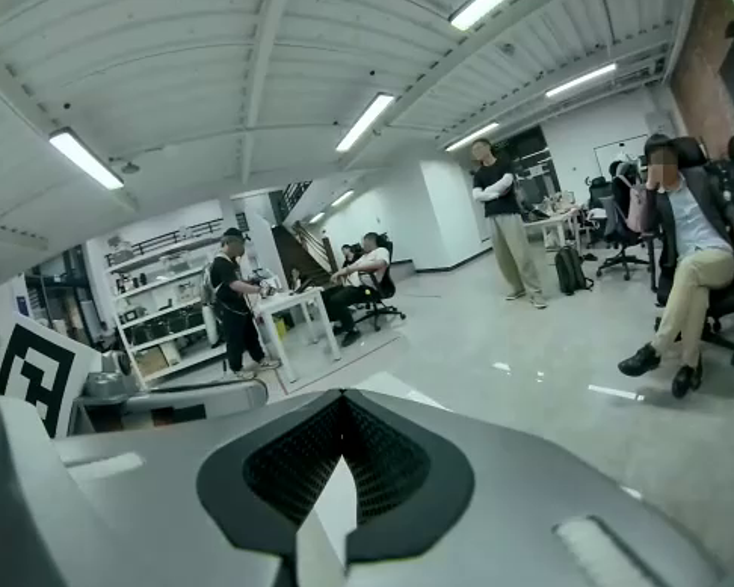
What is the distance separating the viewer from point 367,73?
1.90 meters

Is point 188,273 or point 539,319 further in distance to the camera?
point 188,273

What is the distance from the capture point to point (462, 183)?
4732mm

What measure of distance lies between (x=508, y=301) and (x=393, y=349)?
54.78 inches

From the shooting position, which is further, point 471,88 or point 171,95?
point 471,88

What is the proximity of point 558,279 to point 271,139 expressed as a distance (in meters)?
4.15

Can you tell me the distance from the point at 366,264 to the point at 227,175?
290.5cm

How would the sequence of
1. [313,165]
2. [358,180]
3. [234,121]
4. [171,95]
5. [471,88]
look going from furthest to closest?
1. [358,180]
2. [313,165]
3. [471,88]
4. [234,121]
5. [171,95]

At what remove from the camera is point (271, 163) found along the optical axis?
3.35 m

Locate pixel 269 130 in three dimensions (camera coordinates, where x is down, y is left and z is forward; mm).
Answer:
(-2000, 1165, 2266)

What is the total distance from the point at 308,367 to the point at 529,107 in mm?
5551

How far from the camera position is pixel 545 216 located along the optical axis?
2.13 m

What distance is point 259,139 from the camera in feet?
8.25

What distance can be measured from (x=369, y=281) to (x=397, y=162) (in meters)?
3.31

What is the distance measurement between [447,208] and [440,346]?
140.30 inches

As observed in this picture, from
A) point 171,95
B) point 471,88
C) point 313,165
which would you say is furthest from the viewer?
point 313,165

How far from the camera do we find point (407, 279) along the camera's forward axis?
506.4 centimetres

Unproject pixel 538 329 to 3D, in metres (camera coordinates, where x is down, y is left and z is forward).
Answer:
(0.305, -1.397, 1.650)

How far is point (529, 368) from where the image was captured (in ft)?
4.26

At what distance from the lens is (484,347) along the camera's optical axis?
172.0 cm

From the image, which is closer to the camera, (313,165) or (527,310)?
(527,310)

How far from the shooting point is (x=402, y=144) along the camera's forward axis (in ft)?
13.53

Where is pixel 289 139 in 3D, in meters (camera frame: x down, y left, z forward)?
(-2.250, 1.105, 2.812)
